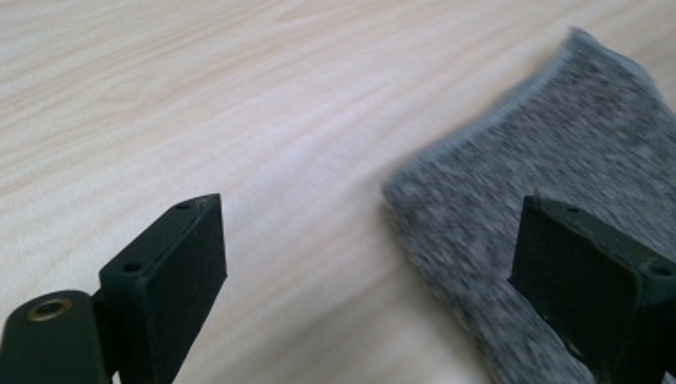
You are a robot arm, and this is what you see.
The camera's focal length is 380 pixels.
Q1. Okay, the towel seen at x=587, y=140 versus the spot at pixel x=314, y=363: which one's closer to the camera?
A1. the spot at pixel x=314, y=363

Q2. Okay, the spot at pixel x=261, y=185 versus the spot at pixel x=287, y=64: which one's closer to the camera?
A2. the spot at pixel x=261, y=185

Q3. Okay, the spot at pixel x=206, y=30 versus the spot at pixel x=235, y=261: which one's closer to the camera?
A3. the spot at pixel x=235, y=261

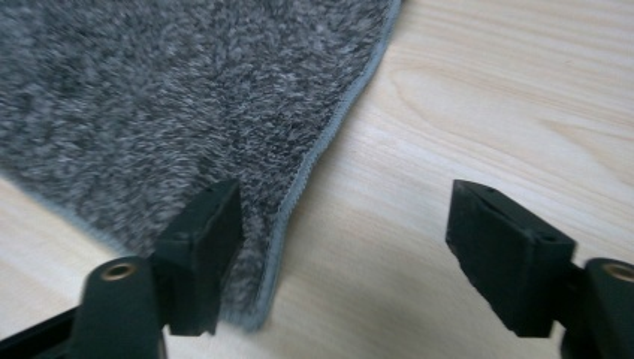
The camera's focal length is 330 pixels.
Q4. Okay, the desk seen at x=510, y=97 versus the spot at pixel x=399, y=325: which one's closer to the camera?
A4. the spot at pixel x=399, y=325

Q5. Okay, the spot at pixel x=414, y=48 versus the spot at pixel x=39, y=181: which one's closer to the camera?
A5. the spot at pixel x=39, y=181

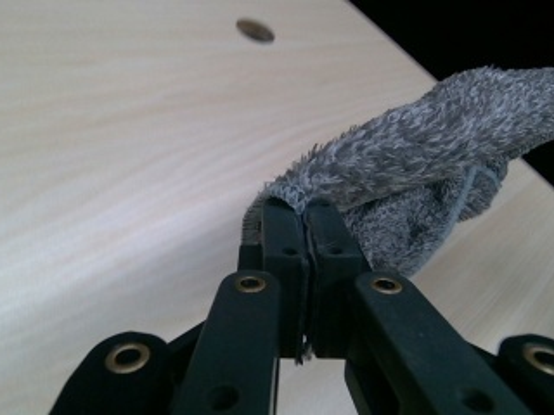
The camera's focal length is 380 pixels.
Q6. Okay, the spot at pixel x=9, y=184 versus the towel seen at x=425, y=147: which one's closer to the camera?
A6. the towel seen at x=425, y=147

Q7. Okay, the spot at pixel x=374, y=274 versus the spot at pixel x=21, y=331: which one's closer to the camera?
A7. the spot at pixel x=374, y=274

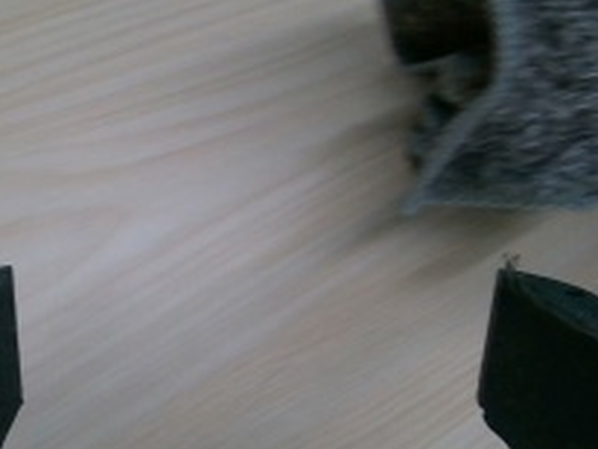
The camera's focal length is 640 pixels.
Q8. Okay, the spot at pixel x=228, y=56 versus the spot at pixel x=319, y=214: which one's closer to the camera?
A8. the spot at pixel x=319, y=214

